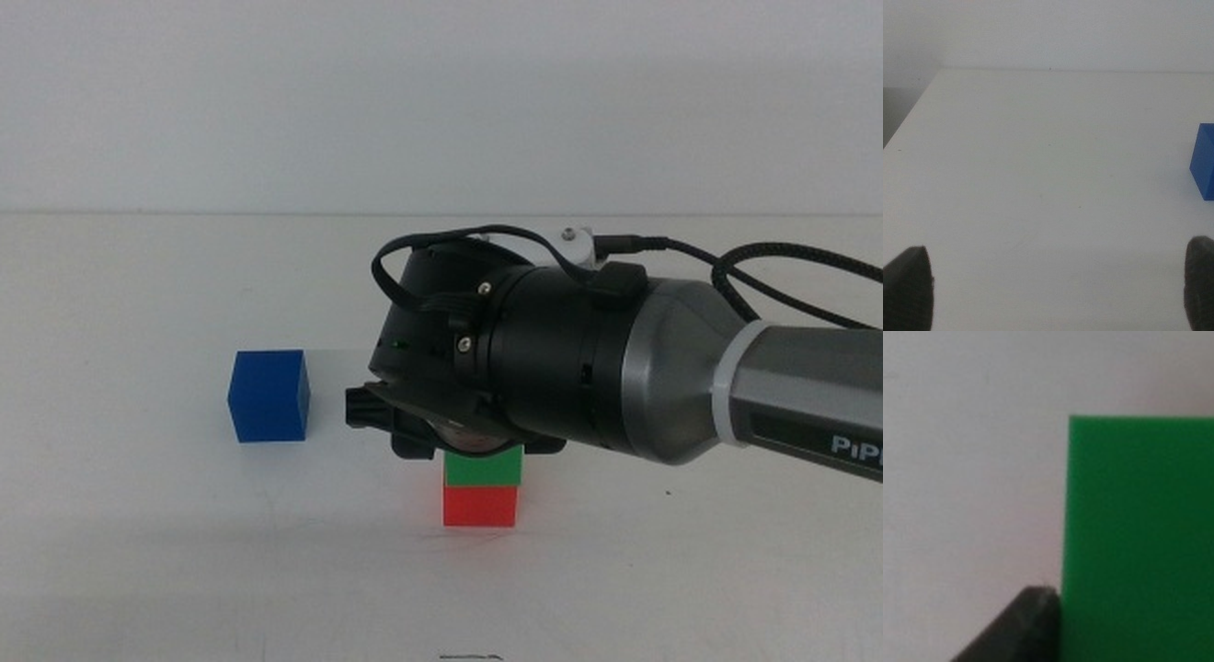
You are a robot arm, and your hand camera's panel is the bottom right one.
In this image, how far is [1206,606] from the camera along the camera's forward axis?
0.381 feet

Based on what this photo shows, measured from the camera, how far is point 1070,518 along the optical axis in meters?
0.122

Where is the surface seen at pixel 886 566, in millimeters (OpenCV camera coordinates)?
(-36, 16, 212)

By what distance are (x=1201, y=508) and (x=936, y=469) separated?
106mm

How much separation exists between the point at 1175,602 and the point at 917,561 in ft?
0.346

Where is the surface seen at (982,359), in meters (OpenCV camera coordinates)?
(-0.016, -0.033, 0.216)

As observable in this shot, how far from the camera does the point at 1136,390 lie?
212 mm

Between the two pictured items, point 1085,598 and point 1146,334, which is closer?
point 1085,598

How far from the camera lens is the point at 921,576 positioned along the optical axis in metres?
0.211

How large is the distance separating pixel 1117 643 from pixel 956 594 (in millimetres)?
98

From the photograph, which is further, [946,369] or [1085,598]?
[946,369]

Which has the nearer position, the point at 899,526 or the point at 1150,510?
the point at 1150,510

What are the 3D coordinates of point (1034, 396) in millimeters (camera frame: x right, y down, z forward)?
(-3, -24, 214)

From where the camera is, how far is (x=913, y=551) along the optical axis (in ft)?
0.696

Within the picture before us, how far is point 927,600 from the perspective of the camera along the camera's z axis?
0.691 feet

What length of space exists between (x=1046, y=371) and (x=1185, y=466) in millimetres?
99

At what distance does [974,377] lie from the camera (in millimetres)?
216

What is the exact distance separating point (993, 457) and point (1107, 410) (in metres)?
0.029

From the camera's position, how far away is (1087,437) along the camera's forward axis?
0.123 meters

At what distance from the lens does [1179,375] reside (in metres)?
0.211
